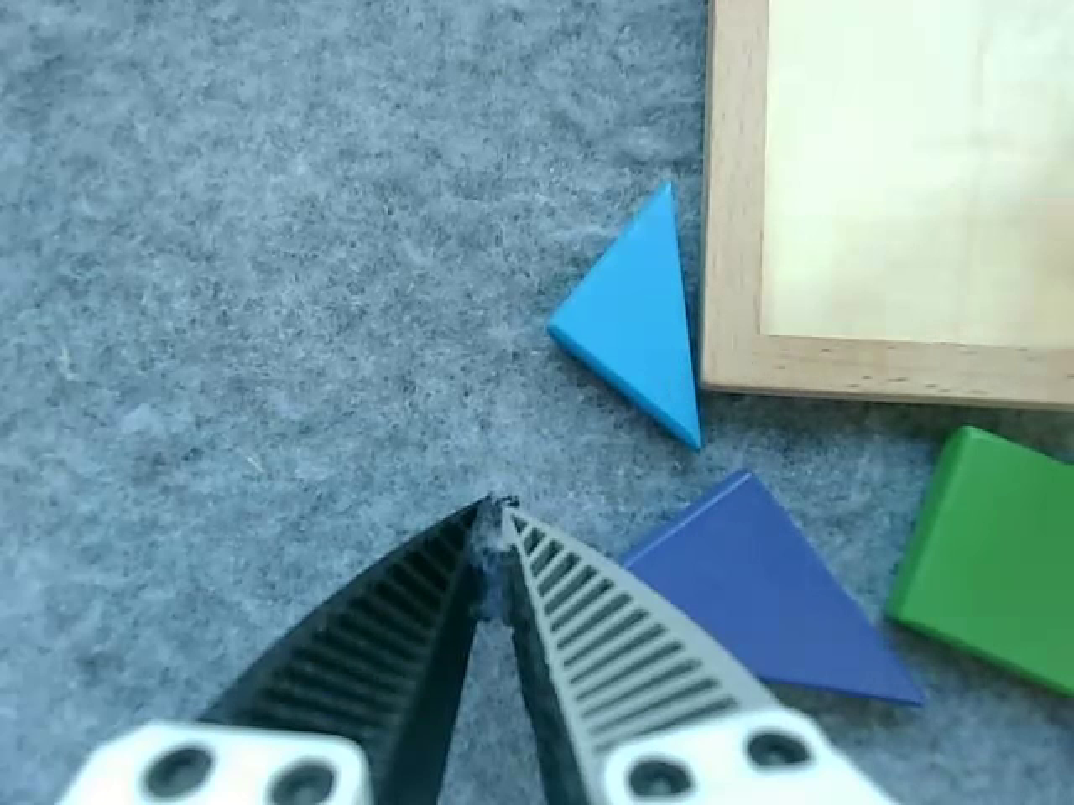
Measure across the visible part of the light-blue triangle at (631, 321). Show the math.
Real size ≈ 2.3 cm
Edge pixels: (549, 331), (686, 315)
Size in the image = √((686 - 549)² + (331 - 315)²) = 138 px
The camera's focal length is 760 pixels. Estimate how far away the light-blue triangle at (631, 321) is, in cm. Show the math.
Depth = focal length × real size / size in the image = 760 × 2.3 / 138 = 12.7 cm
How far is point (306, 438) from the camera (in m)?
0.138
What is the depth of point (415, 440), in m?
0.137
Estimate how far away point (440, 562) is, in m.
0.110
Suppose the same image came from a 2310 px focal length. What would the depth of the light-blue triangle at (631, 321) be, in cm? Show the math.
Depth = focal length × real size / size in the image = 2310 × 2.3 / 138 = 38.5 cm
